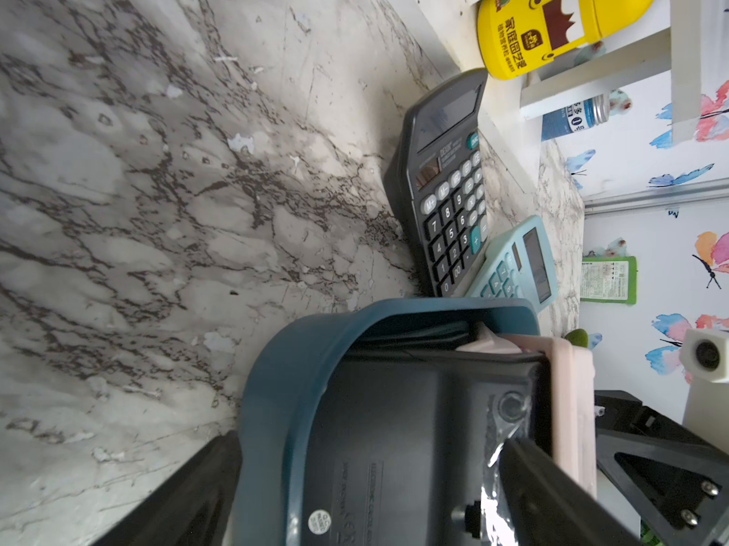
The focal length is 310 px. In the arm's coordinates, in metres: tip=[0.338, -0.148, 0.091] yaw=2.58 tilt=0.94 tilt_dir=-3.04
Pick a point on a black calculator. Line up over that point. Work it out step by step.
Black calculator: pixel (400, 426)
Going straight down, the gripper lands at: (251, 396)
Error right in the picture ~ 0.030 m
Error up in the picture ~ -0.004 m
Picture right, in the arm's axes = (cos(yaw), sin(yaw)) = (cos(2.58), sin(2.58)) = (-0.846, 0.533)
Picture up, in the arm's axes = (-sin(yaw), cos(yaw)) = (-0.533, -0.846)
Move = error right * picture right + error up * picture up = 0.030 * (-0.846, 0.533) + (-0.004) * (-0.533, -0.846) = (-0.023, 0.019) m
Target = tip + move = (0.338, -0.148) + (-0.023, 0.019) = (0.315, -0.129) m
Distance to move = sqrt((-0.023)**2 + 0.019**2) = 0.030 m
Lined up already (within 0.02 m)? 0.030 >= 0.02, so no
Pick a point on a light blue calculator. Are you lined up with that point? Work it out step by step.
Light blue calculator: pixel (519, 264)
Going straight down, the gripper lands at: (251, 396)
Error right in the picture ~ 0.274 m
Error up in the picture ~ 0.074 m
Picture right, in the arm's axes = (cos(yaw), sin(yaw)) = (cos(2.58), sin(2.58)) = (-0.846, 0.533)
Picture up, in the arm's axes = (-sin(yaw), cos(yaw)) = (-0.533, -0.846)
Move = error right * picture right + error up * picture up = 0.274 * (-0.846, 0.533) + 0.074 * (-0.533, -0.846) = (-0.271, 0.083) m
Target = tip + move = (0.338, -0.148) + (-0.271, 0.083) = (0.067, -0.065) m
Distance to move = sqrt((-0.271)**2 + 0.083**2) = 0.283 m
Lined up (within 0.02 m)? 0.283 >= 0.02, so no
